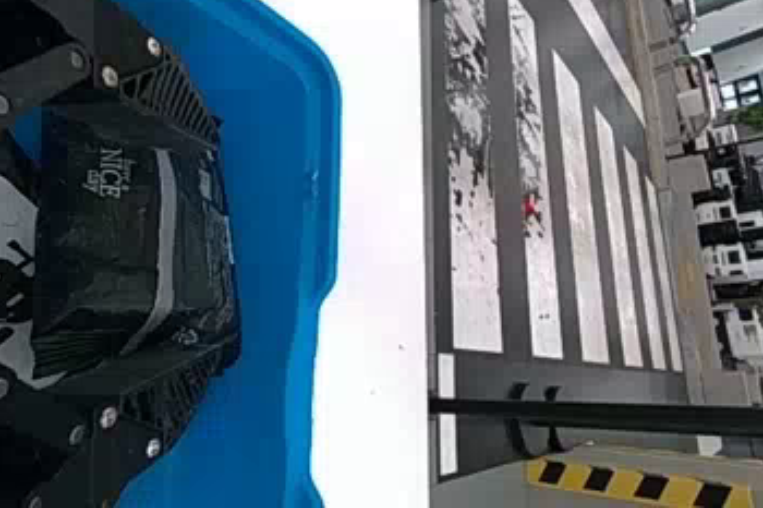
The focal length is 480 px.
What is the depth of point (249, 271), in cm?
22.1
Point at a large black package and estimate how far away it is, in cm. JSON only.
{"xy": [134, 243], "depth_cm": 17.2}
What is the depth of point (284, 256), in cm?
21.6
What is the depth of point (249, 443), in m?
0.197
